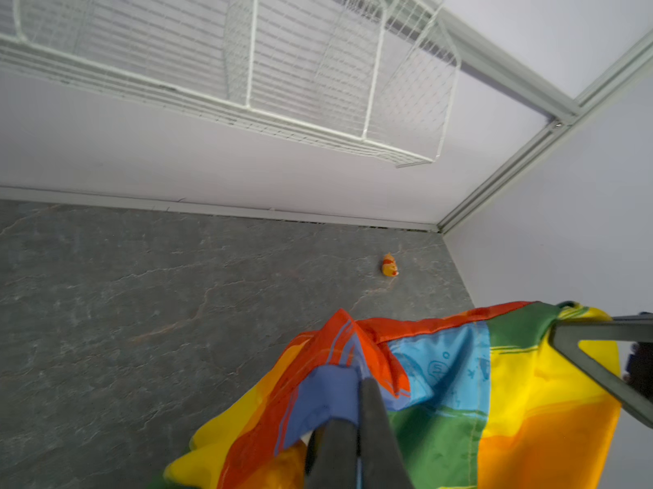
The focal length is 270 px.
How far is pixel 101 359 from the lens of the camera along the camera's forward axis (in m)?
0.35

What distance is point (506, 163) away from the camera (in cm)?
63.9

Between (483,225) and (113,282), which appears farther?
(483,225)

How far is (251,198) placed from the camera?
1.825 ft

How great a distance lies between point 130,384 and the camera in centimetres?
35.2

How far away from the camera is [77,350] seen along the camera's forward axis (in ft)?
1.15

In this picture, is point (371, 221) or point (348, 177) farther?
point (371, 221)

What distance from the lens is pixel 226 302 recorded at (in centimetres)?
44.4

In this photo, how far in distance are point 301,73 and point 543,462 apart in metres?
0.43

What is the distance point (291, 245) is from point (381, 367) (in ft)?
1.47

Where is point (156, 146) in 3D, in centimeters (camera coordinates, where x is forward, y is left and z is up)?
(43.7, 25.4, 13.9)

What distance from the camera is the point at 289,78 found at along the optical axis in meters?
0.37

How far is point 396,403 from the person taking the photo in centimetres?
11.3

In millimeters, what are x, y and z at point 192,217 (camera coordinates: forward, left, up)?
(493, 225, 43)

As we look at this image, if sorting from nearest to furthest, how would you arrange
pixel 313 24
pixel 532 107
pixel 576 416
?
pixel 576 416
pixel 313 24
pixel 532 107

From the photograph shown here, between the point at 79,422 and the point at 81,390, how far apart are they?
0.101 feet

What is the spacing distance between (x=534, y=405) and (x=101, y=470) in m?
0.41

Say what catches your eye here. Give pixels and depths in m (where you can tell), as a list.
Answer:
- small yellow toy (389,266): 0.589 m
- jacket (444,402)
